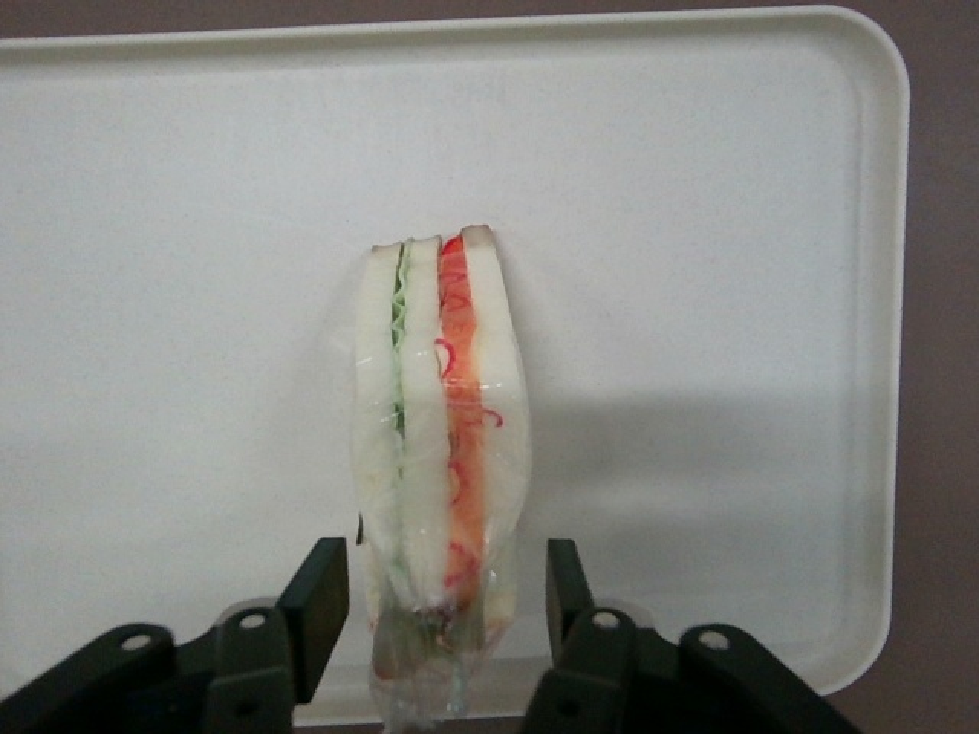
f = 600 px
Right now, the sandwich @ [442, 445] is 0.03 meters from the gripper tips.
